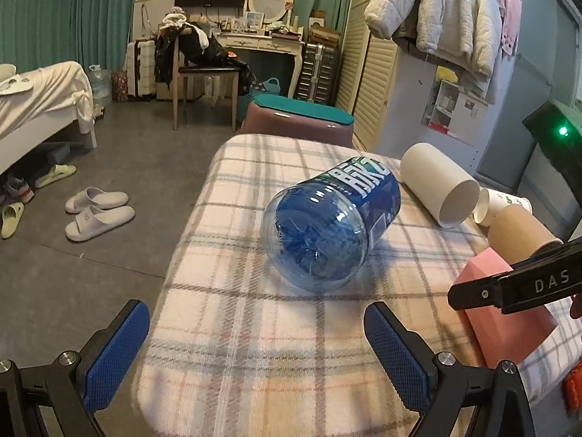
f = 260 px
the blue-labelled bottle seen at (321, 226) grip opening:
6.2 centimetres
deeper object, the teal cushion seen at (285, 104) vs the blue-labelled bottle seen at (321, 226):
the teal cushion
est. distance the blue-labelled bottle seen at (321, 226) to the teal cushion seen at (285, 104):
69.0 centimetres
